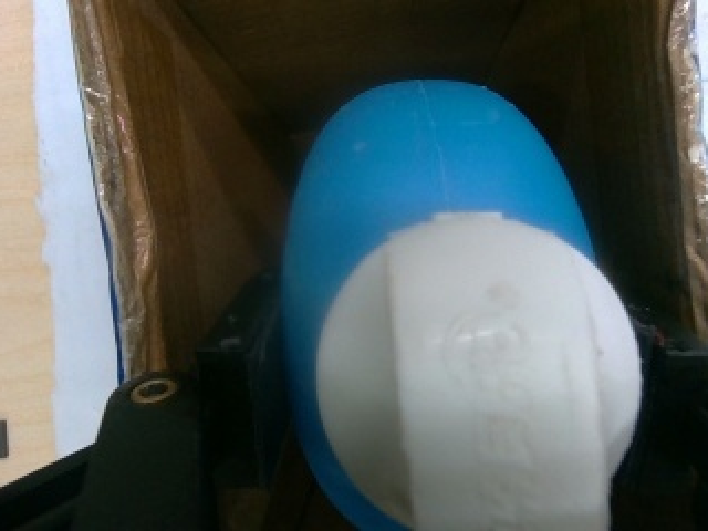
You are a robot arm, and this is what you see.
[INFO] more remote of the spot at pixel (167, 56) and the spot at pixel (113, 127): spot at pixel (167, 56)
[INFO] the spot at pixel (693, 421) distance from viewpoint (cm): 7
[INFO] 3D distance between the spot at pixel (116, 204) and the spot at pixel (215, 350) (cm): 3
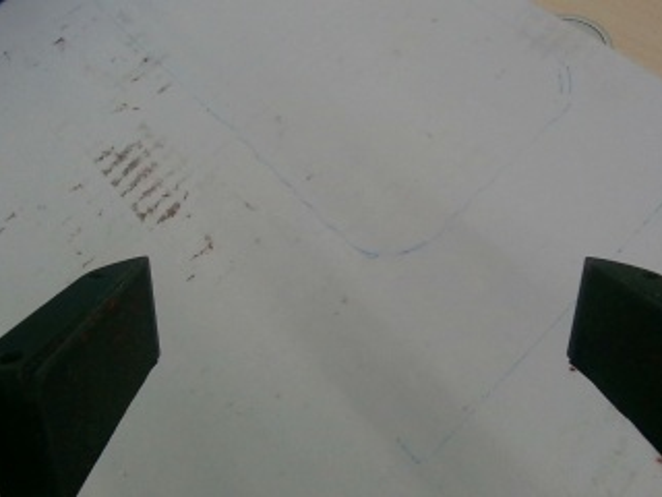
[INFO] more remote of the spot at pixel (410, 255) and the spot at pixel (54, 396): spot at pixel (410, 255)
[INFO] the spot at pixel (538, 90) distance from viewpoint (cm): 27
[INFO] 3D distance between the spot at pixel (445, 235) and the spot at pixel (538, 154) (cm): 7
